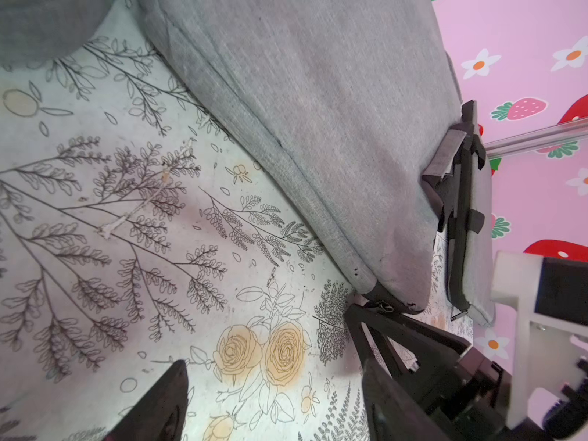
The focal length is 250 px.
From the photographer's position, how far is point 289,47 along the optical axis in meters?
0.142

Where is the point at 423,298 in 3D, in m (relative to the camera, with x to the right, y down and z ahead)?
(0.124, 0.071, 0.243)

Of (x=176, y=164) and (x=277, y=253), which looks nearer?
(x=176, y=164)

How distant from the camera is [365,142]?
0.632 feet

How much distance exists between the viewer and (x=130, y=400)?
98 mm

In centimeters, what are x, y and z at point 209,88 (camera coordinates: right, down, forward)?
(-4.4, -6.3, 12.6)

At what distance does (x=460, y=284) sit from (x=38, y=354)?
50.8 cm

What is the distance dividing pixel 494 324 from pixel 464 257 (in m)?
0.306

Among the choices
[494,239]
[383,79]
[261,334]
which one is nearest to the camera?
[261,334]

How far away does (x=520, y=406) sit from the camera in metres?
0.118

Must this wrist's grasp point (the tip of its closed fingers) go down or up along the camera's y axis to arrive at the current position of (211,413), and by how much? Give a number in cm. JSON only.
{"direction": "down", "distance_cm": 4.1}

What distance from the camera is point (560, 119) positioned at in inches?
25.24

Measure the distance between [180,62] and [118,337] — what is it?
12.1cm

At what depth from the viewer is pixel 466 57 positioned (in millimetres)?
546

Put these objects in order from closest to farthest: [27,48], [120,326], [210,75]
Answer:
[27,48] → [120,326] → [210,75]

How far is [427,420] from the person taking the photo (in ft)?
0.213

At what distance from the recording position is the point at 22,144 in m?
0.083

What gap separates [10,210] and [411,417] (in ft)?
0.461

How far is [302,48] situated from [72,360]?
181 mm

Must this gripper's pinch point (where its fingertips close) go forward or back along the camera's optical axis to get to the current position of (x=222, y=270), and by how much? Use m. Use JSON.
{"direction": "forward", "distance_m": 0.043}

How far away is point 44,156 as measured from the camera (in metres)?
0.087

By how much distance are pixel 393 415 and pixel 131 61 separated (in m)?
0.165

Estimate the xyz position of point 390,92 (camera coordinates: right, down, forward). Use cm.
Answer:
(8.2, -10.2, 22.0)

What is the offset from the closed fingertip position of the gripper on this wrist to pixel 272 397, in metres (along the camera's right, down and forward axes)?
(-0.008, 0.052, 0.059)

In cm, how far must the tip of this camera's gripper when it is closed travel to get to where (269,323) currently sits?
6.4

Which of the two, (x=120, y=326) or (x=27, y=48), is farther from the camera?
(x=120, y=326)

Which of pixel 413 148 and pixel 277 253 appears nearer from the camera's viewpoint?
pixel 277 253
